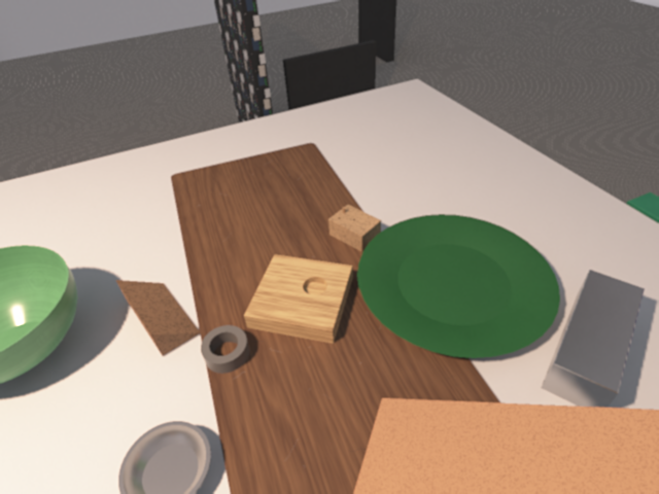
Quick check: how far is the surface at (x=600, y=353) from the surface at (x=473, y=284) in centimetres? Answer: 16
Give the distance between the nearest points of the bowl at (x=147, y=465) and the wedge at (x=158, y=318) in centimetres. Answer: 9
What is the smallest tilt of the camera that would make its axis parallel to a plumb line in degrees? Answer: 48
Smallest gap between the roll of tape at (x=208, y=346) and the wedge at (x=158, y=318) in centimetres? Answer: 2
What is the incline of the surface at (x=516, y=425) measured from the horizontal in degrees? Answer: 27
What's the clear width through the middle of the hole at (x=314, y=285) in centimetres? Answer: 3
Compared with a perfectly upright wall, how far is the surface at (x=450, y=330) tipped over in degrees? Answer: 73
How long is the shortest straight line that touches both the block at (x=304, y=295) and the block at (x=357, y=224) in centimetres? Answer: 5
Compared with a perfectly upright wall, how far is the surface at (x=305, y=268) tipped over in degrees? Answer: 90
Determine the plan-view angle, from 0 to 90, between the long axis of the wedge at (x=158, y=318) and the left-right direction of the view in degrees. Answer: 51
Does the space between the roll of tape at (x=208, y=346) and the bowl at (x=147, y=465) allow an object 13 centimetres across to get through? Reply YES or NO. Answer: NO.
